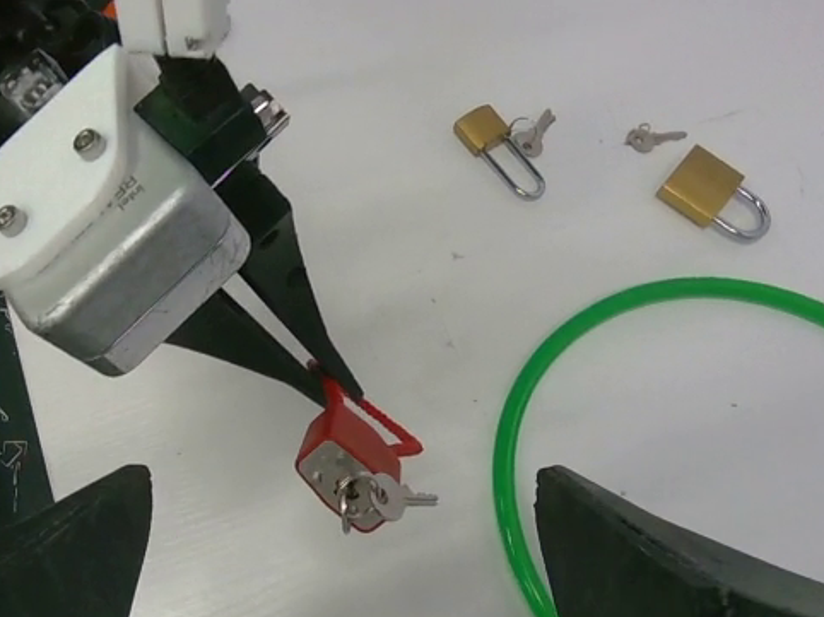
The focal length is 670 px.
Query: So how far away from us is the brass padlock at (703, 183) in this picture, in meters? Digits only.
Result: 0.433
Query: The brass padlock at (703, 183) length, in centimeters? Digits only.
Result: 7.2
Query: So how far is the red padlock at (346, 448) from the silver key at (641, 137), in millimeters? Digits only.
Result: 383
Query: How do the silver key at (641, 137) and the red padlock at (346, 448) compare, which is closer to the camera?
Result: red padlock
